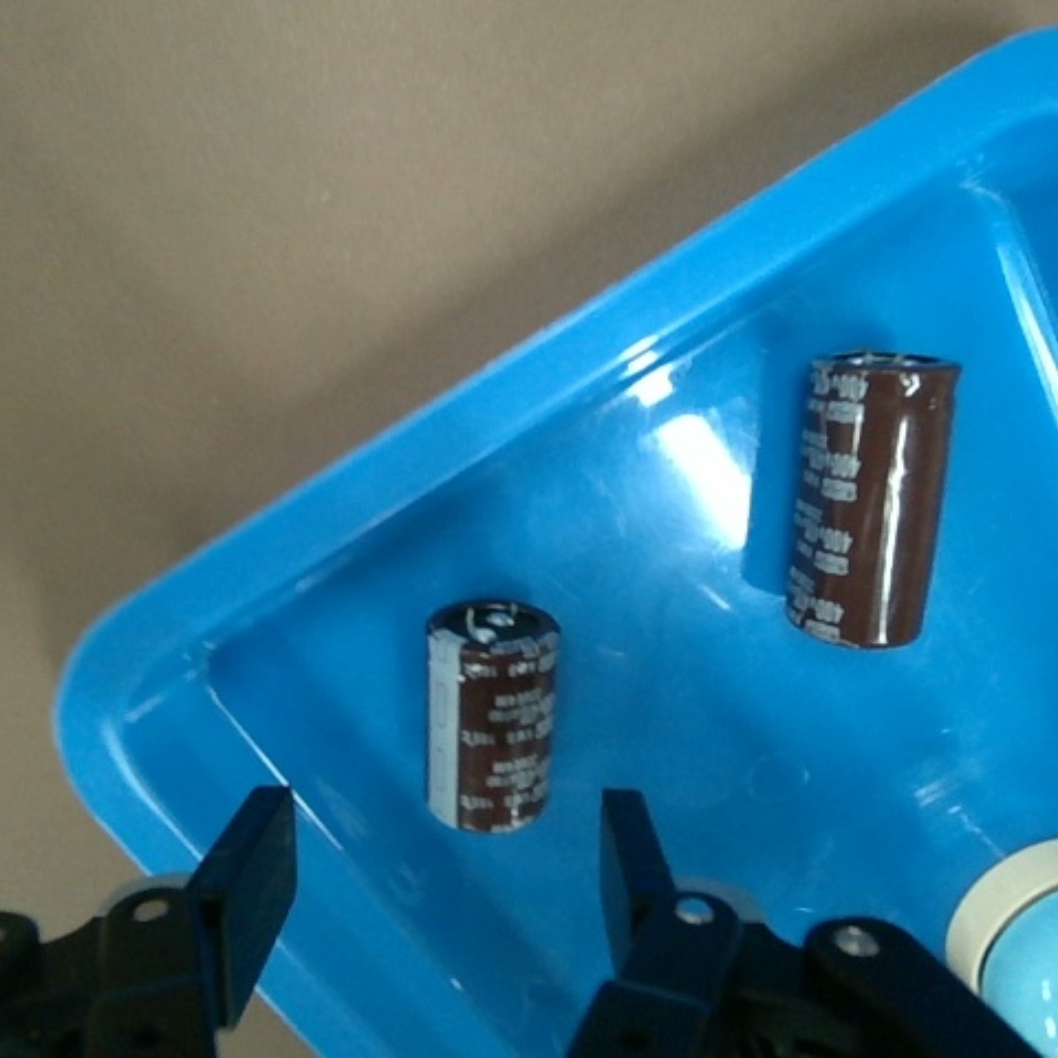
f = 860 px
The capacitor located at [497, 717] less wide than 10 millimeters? no
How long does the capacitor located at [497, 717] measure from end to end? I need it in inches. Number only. 2.1
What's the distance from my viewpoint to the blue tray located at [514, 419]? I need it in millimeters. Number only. 164
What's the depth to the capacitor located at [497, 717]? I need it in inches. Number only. 7.2
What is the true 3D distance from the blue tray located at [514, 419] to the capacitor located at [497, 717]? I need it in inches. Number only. 2.5
